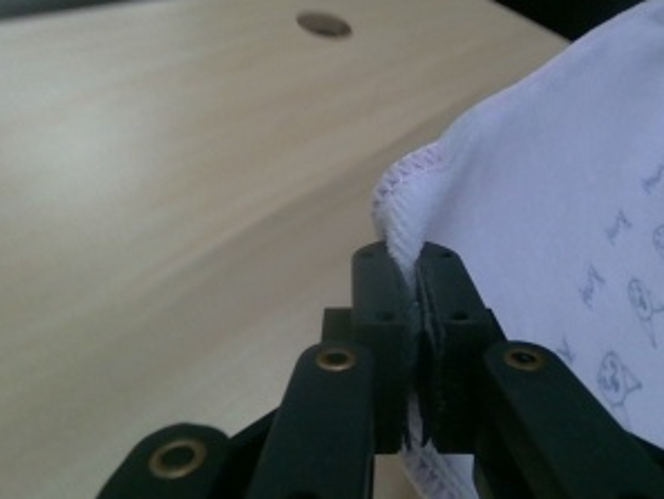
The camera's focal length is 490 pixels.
closer to viewer point (x=365, y=198) vs point (x=332, y=394):
Point (x=332, y=394)
estimated depth of point (x=83, y=408):
0.178 metres
camera depth of point (x=553, y=151):
0.183 metres
nearest to cam (point (x=240, y=86)|point (x=231, y=227)):
Point (x=231, y=227)
point (x=36, y=211) observed depth:
0.232 metres
direct distance point (x=553, y=151)–point (x=36, y=211):
0.229 metres
